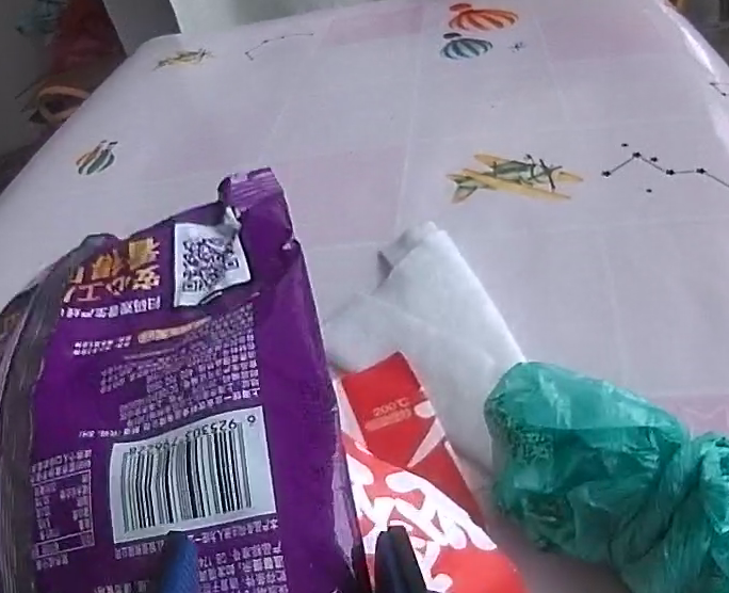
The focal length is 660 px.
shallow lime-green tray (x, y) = no shallow lime-green tray in this image
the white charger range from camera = not in frame
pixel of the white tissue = (436,321)
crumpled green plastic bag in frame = true
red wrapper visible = true
